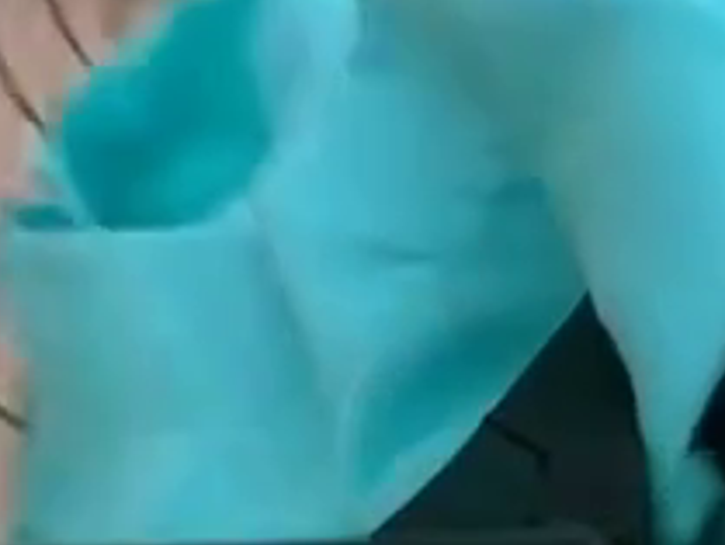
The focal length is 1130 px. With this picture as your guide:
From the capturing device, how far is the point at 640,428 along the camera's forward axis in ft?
0.248

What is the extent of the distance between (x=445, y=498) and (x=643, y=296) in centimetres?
2.7

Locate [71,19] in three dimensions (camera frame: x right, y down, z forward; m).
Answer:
(-0.070, -0.062, 0.286)

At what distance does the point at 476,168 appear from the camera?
0.344ft

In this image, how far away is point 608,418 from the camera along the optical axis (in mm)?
76

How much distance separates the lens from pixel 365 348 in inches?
4.18

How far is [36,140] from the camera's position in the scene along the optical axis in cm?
27.6

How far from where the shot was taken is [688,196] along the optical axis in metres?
0.086

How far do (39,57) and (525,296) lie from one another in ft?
0.683

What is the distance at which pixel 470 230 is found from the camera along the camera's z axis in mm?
105

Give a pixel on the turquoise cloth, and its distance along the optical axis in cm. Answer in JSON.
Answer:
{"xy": [664, 171], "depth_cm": 8.7}

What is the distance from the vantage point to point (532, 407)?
0.258 ft

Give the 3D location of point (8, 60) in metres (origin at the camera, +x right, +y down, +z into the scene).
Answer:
(-0.082, -0.051, 0.280)
